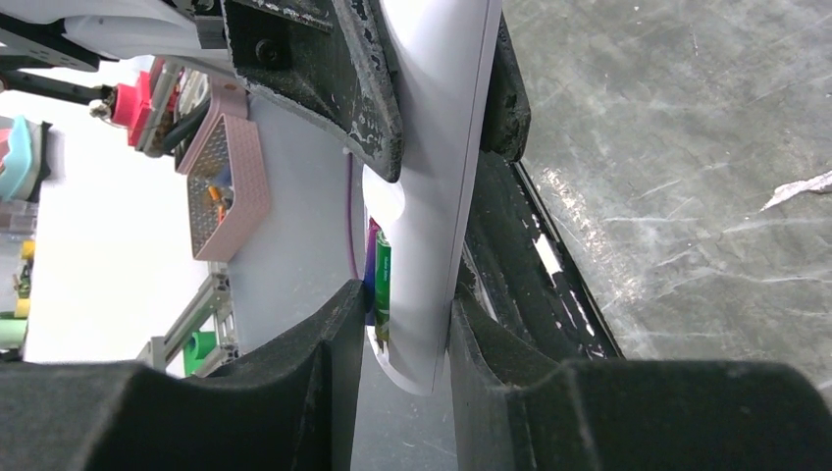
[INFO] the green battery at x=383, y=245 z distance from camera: 12 cm.
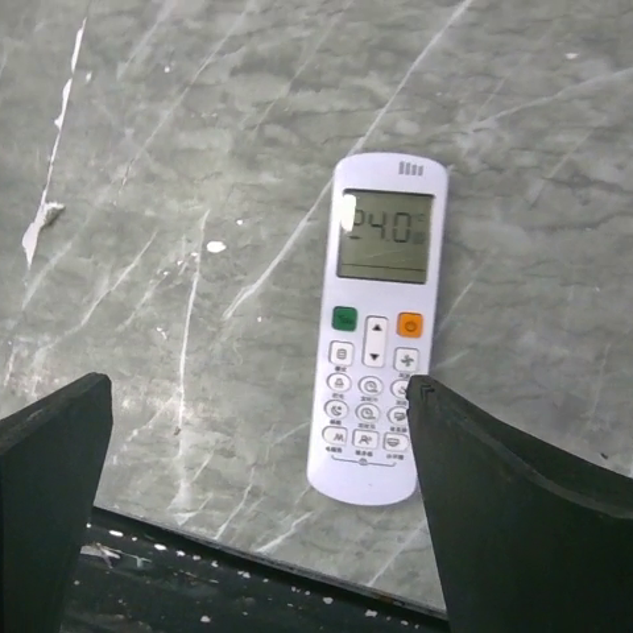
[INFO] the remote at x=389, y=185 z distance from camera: 23 cm.
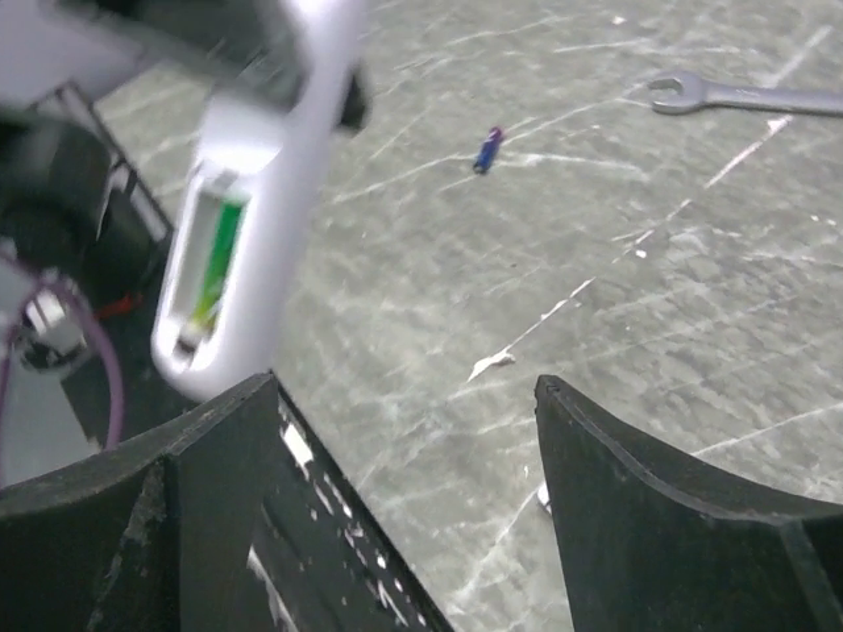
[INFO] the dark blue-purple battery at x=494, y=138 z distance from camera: 47 cm.
